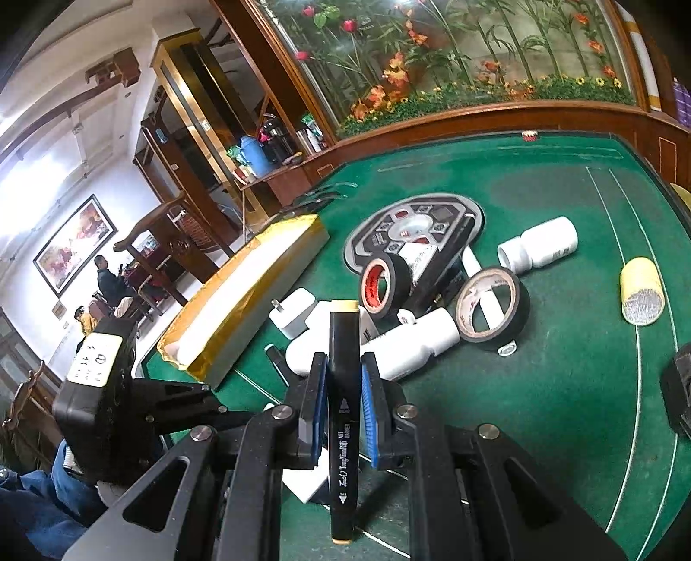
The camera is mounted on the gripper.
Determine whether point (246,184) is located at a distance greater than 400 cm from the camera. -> no
